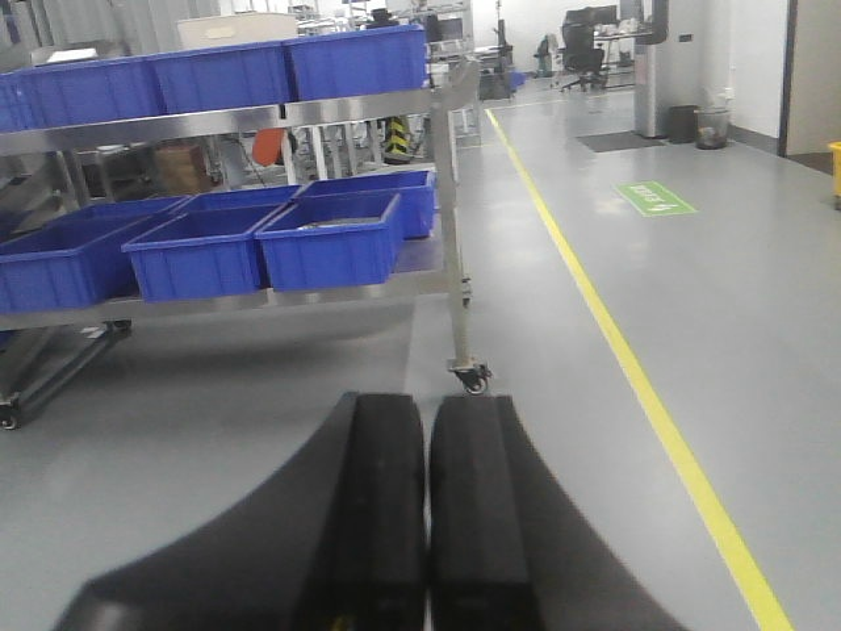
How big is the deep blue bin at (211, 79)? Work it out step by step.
Real size ≈ 33.5 cm
Edge pixels: (159, 85), (285, 71)
Apparent size = √((285 - 159)² + (85 - 71)²) = 127 px
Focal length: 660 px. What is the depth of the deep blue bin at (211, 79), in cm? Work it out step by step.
Depth = focal length × real size / apparent size = 660 × 33.5 / 127 = 174.1 cm
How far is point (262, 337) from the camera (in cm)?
253.4
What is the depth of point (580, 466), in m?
1.601
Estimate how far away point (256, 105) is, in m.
1.737
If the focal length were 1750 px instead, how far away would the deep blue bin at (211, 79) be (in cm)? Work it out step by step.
Depth = focal length × real size / apparent size = 1750 × 33.5 / 127 = 461.6 cm
